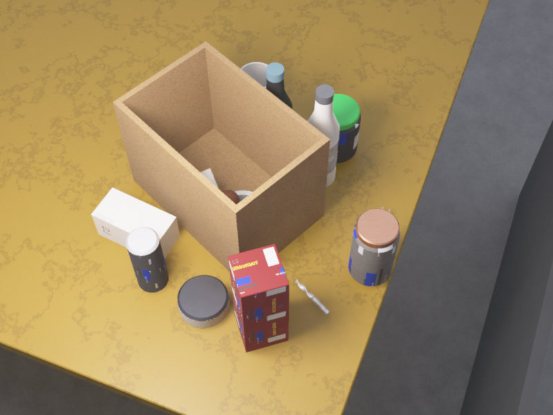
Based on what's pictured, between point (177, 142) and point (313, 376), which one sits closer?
point (313, 376)

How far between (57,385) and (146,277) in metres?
0.855

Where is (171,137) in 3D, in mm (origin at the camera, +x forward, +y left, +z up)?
(1444, 194, 129)

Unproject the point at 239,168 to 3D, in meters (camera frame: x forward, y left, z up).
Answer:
(1.475, 0.069, 0.073)

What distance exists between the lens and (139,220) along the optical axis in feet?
4.386

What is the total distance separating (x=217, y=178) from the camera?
1.462 m

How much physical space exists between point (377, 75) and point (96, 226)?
2.128ft

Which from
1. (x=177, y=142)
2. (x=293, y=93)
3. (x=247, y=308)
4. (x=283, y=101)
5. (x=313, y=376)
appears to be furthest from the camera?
(x=293, y=93)

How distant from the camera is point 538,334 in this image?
1173 mm

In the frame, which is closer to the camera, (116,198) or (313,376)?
(313,376)

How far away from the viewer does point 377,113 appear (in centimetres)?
155.1

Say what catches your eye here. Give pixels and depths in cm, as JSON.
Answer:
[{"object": "can", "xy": [203, 301], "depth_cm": 128.6}, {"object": "box", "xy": [132, 216], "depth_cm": 134.2}, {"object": "jar", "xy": [374, 247], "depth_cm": 123.1}]

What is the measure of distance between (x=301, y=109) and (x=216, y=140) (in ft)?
0.605

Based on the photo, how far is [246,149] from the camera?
1.473 metres

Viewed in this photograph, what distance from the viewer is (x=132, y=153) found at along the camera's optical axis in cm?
136.8

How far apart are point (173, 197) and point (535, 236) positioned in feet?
2.420

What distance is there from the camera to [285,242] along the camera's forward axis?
4.491ft

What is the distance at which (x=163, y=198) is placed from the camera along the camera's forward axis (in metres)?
1.389
